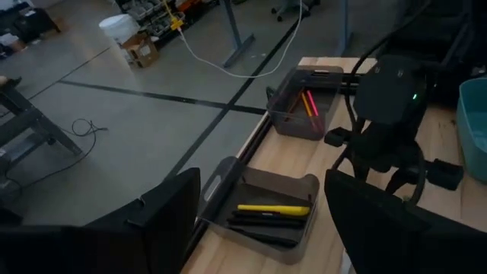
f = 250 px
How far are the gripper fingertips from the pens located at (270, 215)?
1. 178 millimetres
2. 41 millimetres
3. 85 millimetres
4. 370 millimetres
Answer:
4. 370 millimetres
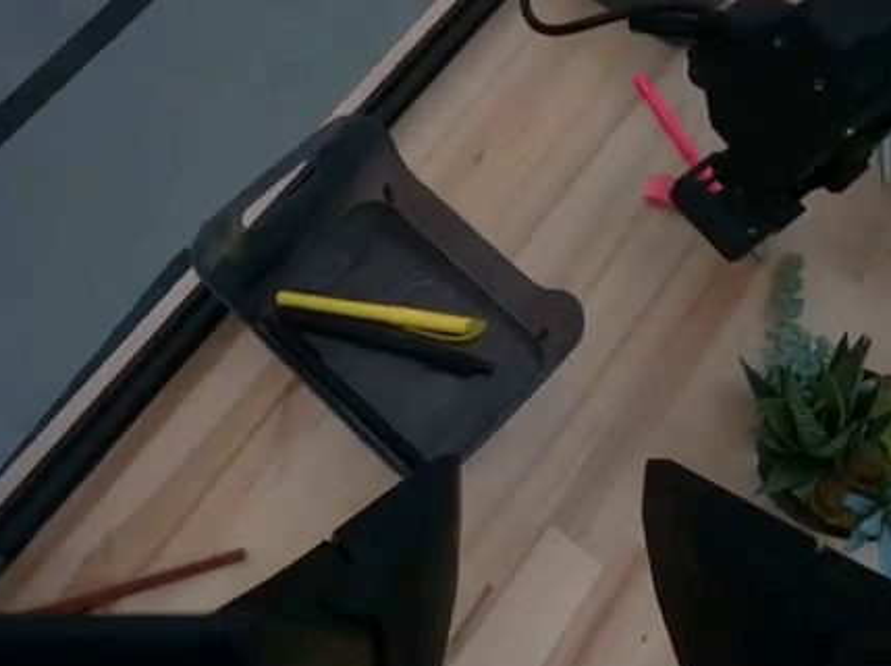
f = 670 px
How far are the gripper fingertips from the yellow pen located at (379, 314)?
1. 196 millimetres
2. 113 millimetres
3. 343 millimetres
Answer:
3. 343 millimetres
